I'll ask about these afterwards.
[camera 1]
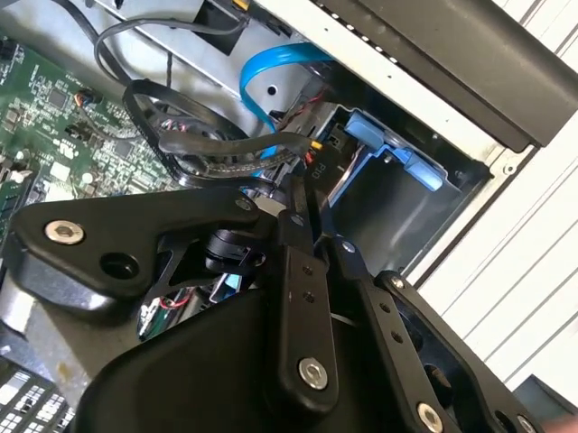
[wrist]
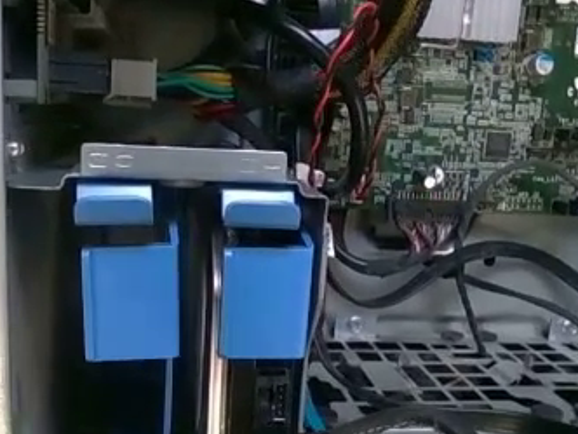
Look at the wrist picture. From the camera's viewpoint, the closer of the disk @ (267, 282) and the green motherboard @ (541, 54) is the disk.
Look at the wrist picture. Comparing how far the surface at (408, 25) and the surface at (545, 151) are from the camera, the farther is the surface at (545, 151).
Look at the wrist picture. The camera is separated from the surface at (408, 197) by 0.299m.
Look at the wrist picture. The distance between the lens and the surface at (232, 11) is 0.257m.
